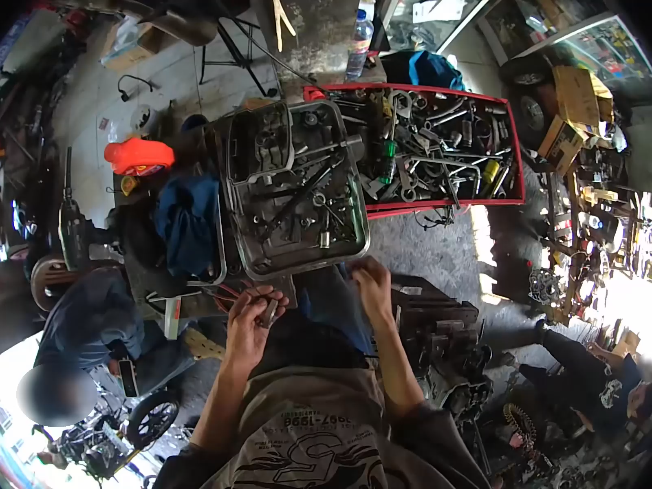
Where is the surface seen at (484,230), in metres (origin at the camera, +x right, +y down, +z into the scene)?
(0.956, -0.097, 1.293)

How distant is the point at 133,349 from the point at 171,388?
0.910 meters

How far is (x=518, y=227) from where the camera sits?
4.202 ft

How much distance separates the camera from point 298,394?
1.182ft

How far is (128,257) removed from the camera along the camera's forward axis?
554 millimetres

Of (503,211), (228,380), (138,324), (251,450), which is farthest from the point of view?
(503,211)

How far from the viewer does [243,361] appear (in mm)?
329

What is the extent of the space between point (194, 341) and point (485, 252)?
65.37 inches

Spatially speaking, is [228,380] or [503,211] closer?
[228,380]

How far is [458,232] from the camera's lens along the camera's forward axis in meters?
1.294

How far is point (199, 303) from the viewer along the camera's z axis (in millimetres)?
598

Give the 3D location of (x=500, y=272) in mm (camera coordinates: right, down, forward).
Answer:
(1152, 166, 1351)

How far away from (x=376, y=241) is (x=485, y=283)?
0.781 meters

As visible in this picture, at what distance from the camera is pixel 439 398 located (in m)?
0.481

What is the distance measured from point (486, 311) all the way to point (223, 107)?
1936 mm

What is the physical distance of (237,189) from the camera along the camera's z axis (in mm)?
538

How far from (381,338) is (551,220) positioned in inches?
62.97

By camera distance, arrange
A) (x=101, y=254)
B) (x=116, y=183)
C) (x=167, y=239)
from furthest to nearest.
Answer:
(x=101, y=254) → (x=116, y=183) → (x=167, y=239)

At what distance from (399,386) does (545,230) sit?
1.726 meters

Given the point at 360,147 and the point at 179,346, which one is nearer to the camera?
the point at 360,147

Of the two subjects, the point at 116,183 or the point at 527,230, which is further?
the point at 527,230

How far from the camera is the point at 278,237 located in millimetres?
579

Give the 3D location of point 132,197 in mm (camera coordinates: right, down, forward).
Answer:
(-550, -143, 550)
